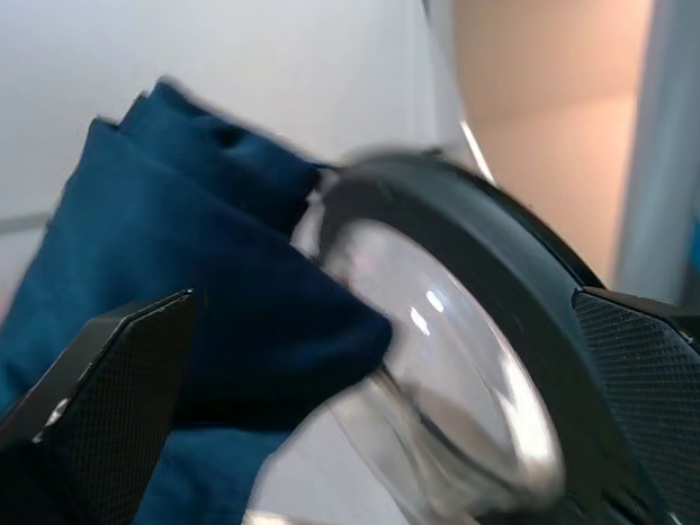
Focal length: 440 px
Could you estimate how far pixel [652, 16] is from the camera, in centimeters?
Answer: ~19.8 centimeters
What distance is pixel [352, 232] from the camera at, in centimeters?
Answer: ~42.8 centimeters
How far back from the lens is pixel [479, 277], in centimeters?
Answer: ~29.4 centimeters
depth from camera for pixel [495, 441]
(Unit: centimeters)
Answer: ~33.5 centimeters
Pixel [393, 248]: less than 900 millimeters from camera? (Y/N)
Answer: Y
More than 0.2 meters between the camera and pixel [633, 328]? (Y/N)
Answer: N
